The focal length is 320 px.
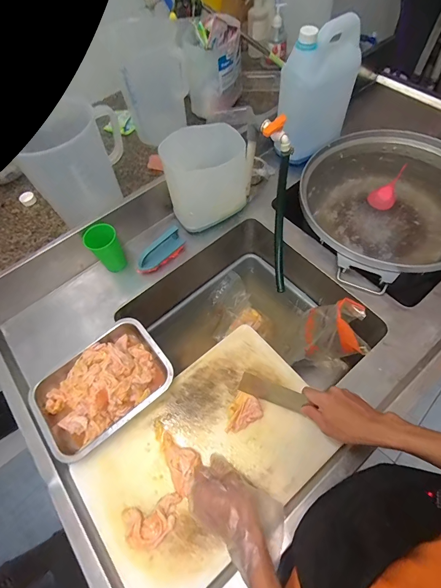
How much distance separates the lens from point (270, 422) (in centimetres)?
60.6

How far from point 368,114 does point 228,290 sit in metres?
0.72

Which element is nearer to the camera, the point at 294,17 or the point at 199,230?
the point at 199,230

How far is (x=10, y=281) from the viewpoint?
751mm

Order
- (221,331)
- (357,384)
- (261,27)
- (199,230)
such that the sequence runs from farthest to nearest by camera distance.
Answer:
(261,27)
(221,331)
(199,230)
(357,384)

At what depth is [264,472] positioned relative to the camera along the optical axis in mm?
570

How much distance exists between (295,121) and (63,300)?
77.0 cm

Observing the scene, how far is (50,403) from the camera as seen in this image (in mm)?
649

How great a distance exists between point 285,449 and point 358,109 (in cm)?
102.0

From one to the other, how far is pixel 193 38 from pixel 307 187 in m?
0.49

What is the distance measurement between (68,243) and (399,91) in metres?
1.12

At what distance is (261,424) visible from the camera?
0.61m

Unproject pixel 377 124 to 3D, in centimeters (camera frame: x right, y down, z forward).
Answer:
(51.7, -55.8, 105.3)

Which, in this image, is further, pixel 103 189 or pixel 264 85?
pixel 264 85

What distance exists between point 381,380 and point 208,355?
13.81 inches

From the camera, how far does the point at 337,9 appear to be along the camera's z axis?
4.703 ft

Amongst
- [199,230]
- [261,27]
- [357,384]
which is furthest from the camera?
[261,27]

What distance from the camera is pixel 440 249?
2.736ft

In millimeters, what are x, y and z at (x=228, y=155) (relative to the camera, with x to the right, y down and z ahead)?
(18, -326, 751)

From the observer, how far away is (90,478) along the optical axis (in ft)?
1.92

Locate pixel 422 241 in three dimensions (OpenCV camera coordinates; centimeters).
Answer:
(54.2, -14.0, 85.9)

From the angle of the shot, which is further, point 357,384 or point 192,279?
point 192,279

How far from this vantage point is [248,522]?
0.45m
